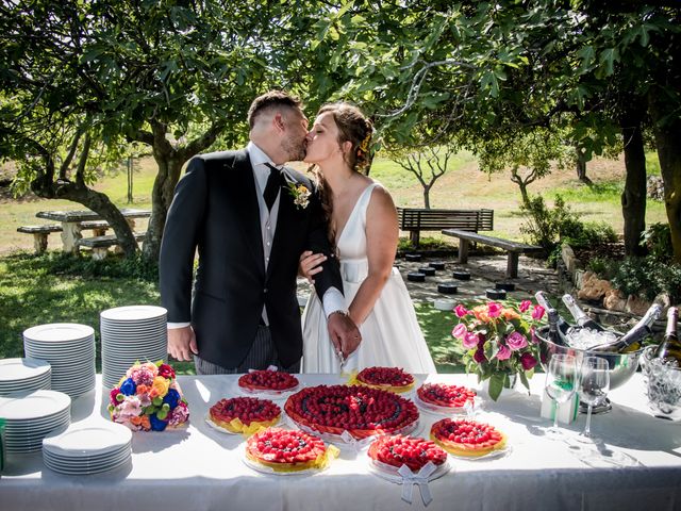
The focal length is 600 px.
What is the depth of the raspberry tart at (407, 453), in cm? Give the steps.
Endpoints: (369, 449), (447, 458)
True span ≈ 24.4 cm
Span in pixels = sqrt((447 - 369)^2 + (458 - 449)^2) = 79 px
Depth = focal length * true span / span in pixels = 600 * 24.4 / 79 = 185.3 cm
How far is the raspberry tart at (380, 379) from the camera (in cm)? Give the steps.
Endpoints: (358, 372), (413, 384)
True span ≈ 24.3 cm
Span in pixels = sqrt((413 - 358)^2 + (384 - 372)^2) = 56 px
Depth = focal length * true span / span in pixels = 600 * 24.3 / 56 = 260.4 cm
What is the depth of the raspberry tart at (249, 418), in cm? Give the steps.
Endpoints: (208, 415), (281, 415)
True span ≈ 26.3 cm
Span in pixels = 281 - 208 = 73 px
Depth = focal length * true span / span in pixels = 600 * 26.3 / 73 = 216.2 cm
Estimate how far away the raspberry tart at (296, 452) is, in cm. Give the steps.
Endpoints: (245, 444), (335, 455)
True span ≈ 28.5 cm
Span in pixels = sqrt((335 - 245)^2 + (455 - 444)^2) = 91 px
Depth = focal length * true span / span in pixels = 600 * 28.5 / 91 = 187.9 cm
